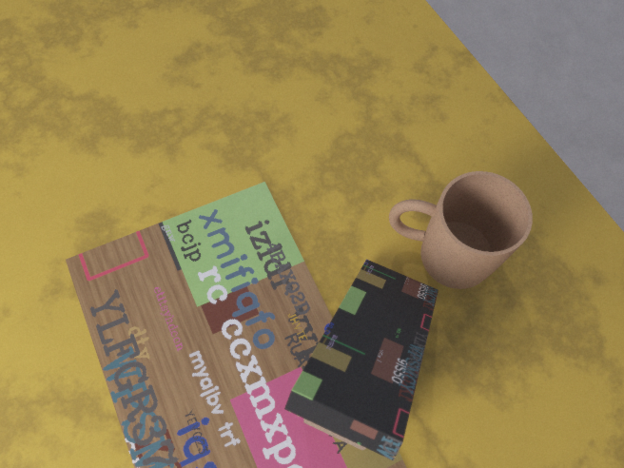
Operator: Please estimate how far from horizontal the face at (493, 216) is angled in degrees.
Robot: 88
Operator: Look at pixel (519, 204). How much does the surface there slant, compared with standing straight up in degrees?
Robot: 1
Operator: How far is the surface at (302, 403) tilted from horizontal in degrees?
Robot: 48
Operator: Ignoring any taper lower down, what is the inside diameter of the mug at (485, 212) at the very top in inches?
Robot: 2.8
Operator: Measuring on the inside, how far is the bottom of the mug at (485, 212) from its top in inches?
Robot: 3.3
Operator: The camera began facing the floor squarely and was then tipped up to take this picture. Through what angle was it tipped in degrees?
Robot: 25
